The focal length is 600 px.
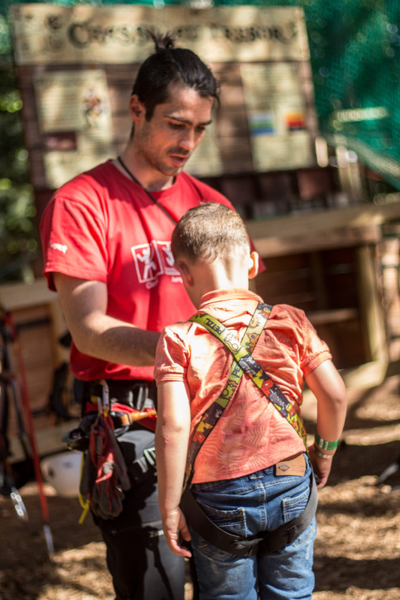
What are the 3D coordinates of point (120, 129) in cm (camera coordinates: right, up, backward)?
(-72, 154, -541)

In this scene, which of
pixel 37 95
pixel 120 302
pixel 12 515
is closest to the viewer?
pixel 120 302

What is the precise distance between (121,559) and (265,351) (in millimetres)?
800

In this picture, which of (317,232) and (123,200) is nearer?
(123,200)

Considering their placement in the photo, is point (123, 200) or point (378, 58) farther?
point (378, 58)

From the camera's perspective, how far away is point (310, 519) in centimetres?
161

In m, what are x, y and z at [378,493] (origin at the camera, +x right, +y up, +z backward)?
(1.12, -1.22, -3.77)

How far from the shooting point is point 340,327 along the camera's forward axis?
564cm

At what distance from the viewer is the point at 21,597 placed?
10.1 feet

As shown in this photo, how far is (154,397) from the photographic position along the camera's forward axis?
5.31 feet

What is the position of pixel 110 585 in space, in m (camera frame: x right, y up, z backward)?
(-0.47, -1.51, -3.16)

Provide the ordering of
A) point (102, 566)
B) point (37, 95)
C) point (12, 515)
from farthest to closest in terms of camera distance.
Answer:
1. point (37, 95)
2. point (12, 515)
3. point (102, 566)

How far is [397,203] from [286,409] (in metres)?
4.23

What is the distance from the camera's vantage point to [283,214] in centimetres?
541

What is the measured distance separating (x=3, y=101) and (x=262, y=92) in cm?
722

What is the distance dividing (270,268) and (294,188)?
822 millimetres

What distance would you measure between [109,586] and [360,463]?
1988 millimetres

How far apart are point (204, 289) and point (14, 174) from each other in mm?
11131

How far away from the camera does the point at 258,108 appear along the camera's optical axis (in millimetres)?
5863

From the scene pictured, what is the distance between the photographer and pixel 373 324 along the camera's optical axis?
5.34 metres

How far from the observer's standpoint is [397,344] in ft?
18.0

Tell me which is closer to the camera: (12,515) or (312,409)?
(12,515)

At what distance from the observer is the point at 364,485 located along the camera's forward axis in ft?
12.8
